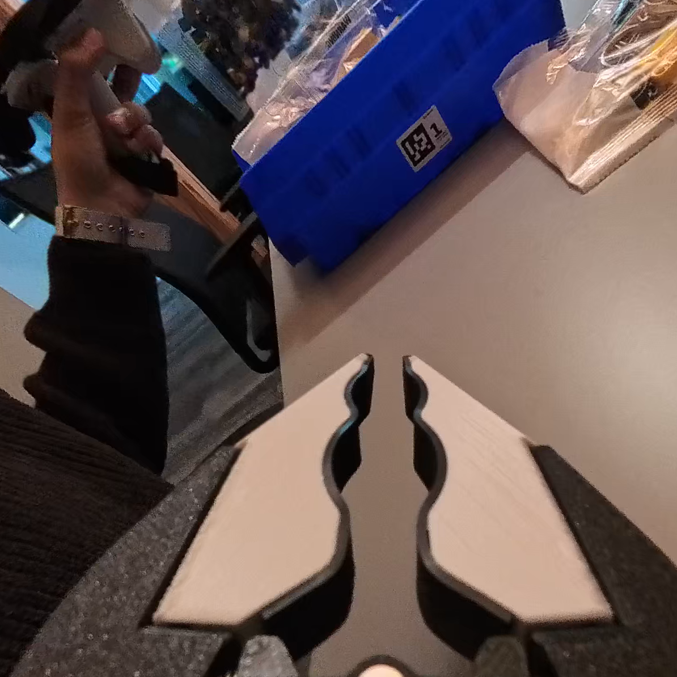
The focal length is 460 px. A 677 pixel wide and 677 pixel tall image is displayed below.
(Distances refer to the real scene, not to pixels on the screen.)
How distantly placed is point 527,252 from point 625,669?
23.5 cm

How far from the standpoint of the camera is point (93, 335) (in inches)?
16.37

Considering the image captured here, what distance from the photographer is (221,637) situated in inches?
2.31

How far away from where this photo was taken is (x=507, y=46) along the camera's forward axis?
1.210ft

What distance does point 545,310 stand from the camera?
21.5cm

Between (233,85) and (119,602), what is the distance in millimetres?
481

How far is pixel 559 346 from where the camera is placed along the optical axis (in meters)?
0.20

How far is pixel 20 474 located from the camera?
0.804 ft

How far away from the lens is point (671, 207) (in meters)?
0.20

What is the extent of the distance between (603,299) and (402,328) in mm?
122

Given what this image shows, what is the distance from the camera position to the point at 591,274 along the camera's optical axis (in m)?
0.21

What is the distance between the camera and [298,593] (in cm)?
6.3

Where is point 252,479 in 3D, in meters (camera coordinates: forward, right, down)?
(0.087, -0.016, 0.028)

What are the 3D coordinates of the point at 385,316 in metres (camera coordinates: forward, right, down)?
(0.314, 0.034, -0.012)

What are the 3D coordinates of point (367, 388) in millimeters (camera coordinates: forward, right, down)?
(126, 9, 15)
